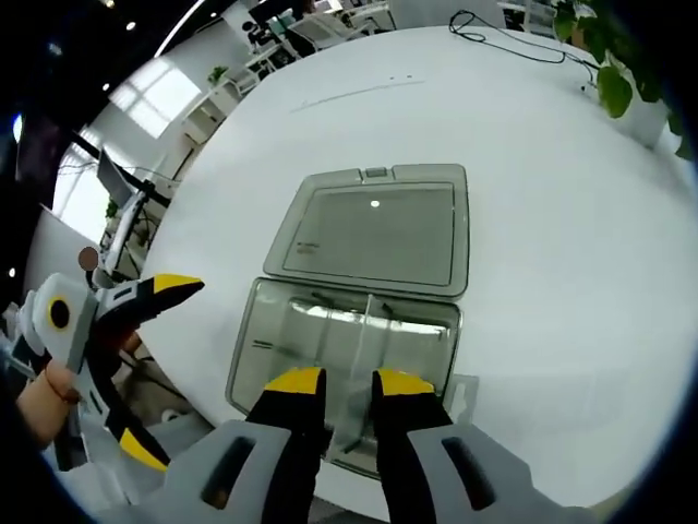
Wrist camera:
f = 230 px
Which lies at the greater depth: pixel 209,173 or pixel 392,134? pixel 209,173
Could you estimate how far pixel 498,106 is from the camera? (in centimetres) 20.9
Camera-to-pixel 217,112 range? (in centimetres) 325.3
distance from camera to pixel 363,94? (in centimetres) 33.1
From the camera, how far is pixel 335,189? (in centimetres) 22.2
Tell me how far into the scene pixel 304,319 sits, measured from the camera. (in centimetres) 20.7
